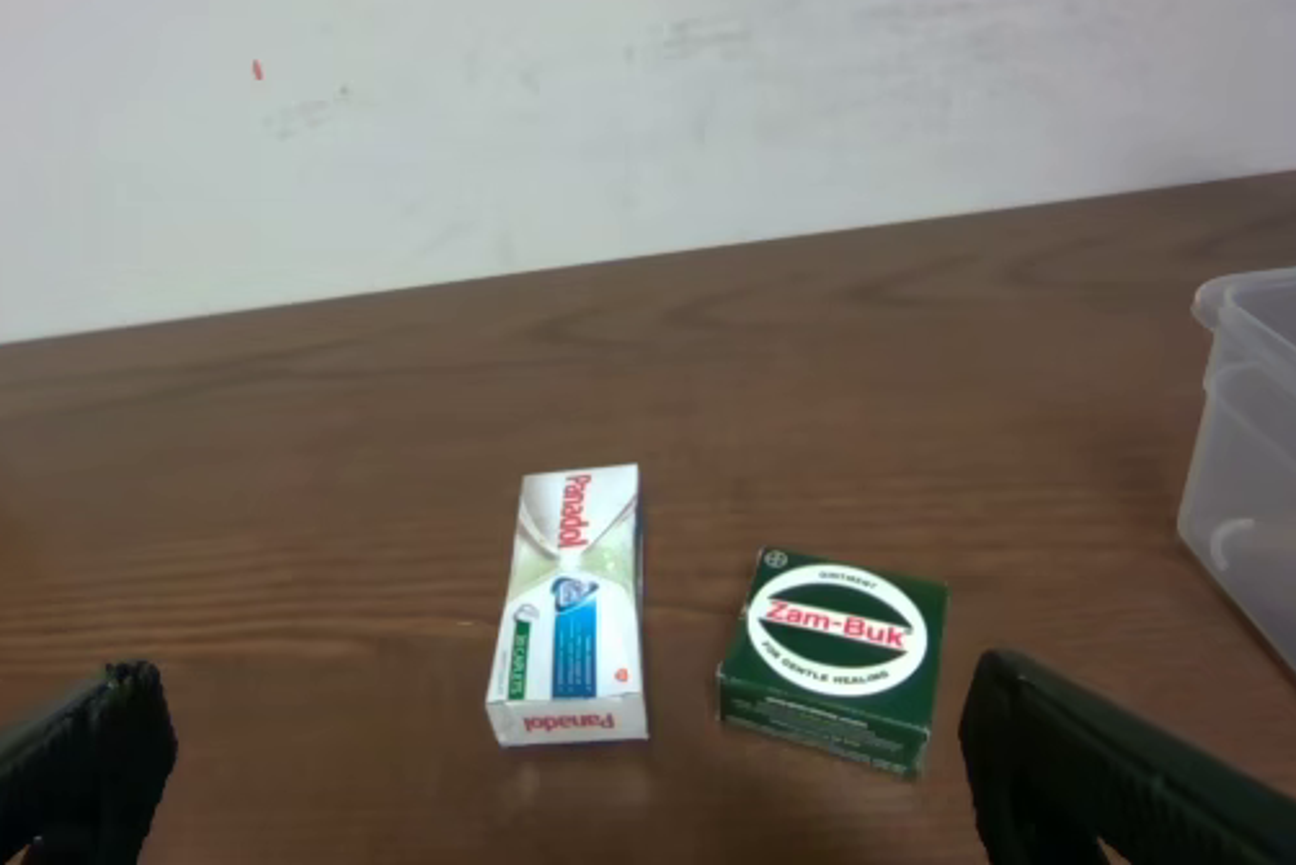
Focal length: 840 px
How wide must the gripper open to fit around the white Panadol box at <566, 682>?
A: 0.024 m
B: 0.048 m
C: 0.012 m
B
Could you estimate how far the white Panadol box at <566, 682> is from the camera?
A: 1.135 m
B: 0.130 m
C: 0.552 m
D: 0.268 m
D
Could you tell me the width of the green Zam-Buk box at <830, 667>?
A: 0.028 m
B: 0.060 m
C: 0.013 m
D: 0.006 m
B
Please give distance of the green Zam-Buk box at <830, 667> from the white Panadol box at <566, 682>.
A: 0.163 m
B: 0.082 m
B
